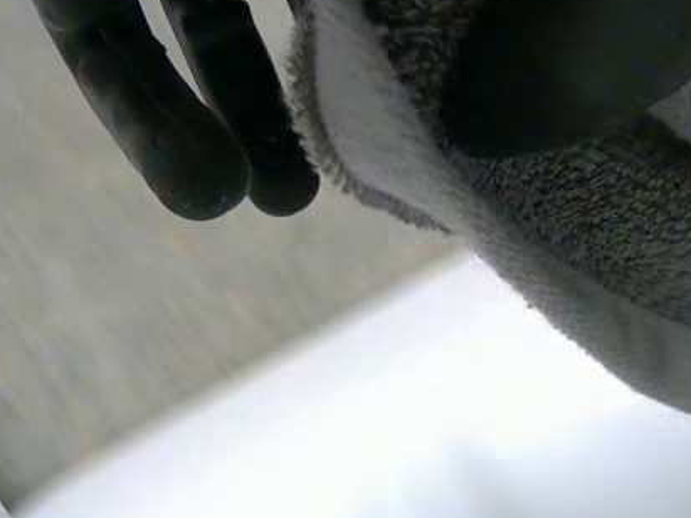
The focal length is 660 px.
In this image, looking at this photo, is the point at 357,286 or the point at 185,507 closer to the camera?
the point at 185,507

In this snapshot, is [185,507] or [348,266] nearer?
[185,507]

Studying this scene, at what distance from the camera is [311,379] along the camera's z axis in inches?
22.18

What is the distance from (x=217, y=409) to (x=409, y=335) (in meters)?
0.189

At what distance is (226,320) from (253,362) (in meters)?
0.048

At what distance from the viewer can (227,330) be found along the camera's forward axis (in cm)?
63.9

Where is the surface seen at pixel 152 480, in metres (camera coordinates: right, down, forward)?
(-0.151, 0.173, 0.539)

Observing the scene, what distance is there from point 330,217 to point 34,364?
30.0 cm

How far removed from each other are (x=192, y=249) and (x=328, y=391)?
0.195m

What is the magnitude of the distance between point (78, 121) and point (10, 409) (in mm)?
270

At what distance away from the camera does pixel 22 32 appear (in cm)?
57.1

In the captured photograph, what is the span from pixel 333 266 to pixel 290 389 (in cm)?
13.1

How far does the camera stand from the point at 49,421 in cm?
63.5

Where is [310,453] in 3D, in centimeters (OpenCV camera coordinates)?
(-2.3, 13.1, 45.6)

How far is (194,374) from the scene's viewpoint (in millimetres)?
643

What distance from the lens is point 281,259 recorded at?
63.4 centimetres

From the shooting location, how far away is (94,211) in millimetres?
605

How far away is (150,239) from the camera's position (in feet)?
2.019

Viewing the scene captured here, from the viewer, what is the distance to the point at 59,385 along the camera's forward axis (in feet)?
2.065

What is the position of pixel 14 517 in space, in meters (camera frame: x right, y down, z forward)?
(-0.293, 0.229, 0.617)
